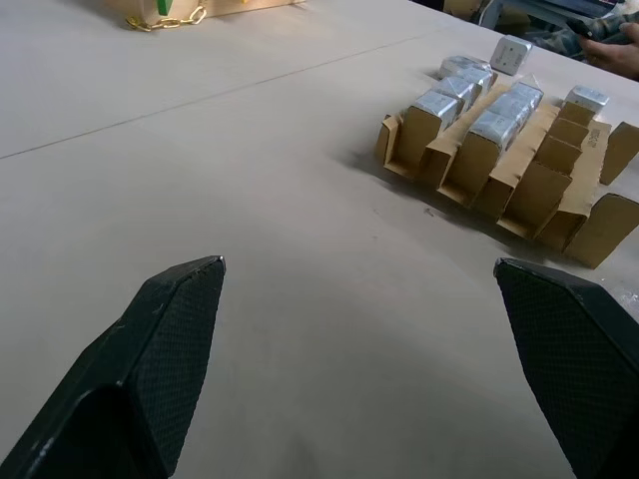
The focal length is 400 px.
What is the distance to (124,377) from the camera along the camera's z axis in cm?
5.6

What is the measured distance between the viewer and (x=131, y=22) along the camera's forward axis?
426 millimetres

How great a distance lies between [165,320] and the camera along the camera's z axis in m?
0.07

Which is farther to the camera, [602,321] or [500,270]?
[500,270]

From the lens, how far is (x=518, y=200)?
0.26 m

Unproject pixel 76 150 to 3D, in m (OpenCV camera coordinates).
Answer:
(-0.158, -0.060, 0.252)

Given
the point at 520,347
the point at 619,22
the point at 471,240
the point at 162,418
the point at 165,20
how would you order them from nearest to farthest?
1. the point at 162,418
2. the point at 520,347
3. the point at 471,240
4. the point at 165,20
5. the point at 619,22

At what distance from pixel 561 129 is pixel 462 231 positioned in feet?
0.45

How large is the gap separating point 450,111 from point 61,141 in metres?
0.27

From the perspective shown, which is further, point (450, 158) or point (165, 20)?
point (165, 20)

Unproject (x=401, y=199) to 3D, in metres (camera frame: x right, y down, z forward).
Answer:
(0.059, -0.031, 0.282)

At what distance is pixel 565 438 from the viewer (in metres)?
0.07

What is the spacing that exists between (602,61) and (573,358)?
1.09 m

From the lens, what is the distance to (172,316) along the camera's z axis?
69 mm

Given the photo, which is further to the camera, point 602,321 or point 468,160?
point 468,160

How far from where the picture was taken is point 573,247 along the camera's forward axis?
0.25 m

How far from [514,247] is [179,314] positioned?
0.809ft

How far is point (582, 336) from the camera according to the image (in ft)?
0.22

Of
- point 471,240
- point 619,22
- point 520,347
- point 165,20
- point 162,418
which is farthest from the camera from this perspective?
point 619,22

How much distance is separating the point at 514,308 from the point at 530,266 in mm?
11

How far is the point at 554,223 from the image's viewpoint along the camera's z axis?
25.1 cm

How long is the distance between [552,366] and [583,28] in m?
1.25

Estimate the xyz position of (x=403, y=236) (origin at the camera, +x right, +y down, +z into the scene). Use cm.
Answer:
(5.4, -0.4, 25.1)
